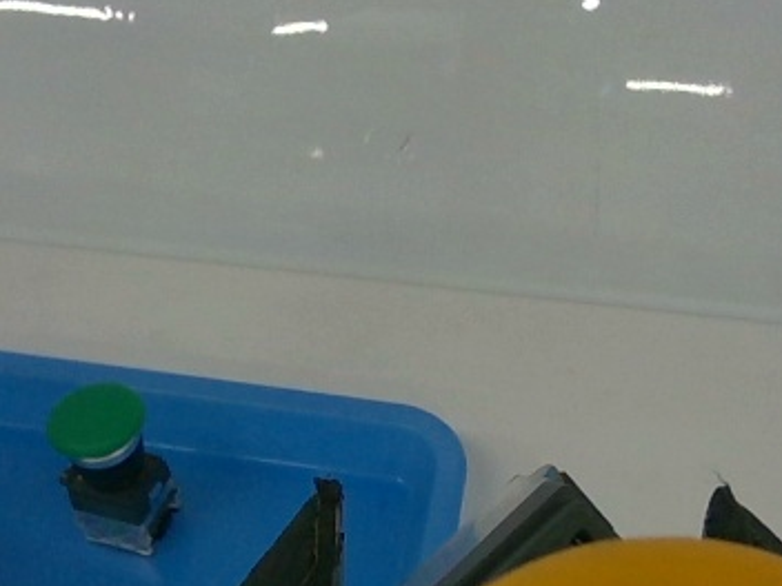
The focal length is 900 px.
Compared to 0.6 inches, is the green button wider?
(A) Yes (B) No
A
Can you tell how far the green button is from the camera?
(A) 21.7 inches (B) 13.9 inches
B
